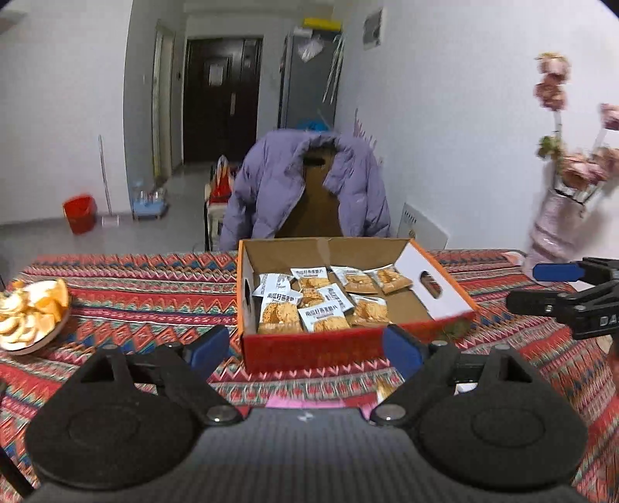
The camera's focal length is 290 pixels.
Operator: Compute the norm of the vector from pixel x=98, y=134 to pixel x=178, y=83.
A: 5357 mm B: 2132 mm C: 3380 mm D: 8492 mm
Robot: B
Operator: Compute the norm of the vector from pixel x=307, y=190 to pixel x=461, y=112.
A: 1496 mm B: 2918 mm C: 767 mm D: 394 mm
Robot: C
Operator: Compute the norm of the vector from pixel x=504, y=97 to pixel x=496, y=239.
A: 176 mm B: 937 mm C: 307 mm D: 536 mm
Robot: D
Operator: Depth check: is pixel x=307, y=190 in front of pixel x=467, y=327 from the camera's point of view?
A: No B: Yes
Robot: A
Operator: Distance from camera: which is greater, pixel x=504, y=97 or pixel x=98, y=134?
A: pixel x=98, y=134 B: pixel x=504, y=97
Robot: A
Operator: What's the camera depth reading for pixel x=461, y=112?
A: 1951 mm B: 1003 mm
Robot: B
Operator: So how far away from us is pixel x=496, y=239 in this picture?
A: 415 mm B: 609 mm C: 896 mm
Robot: C
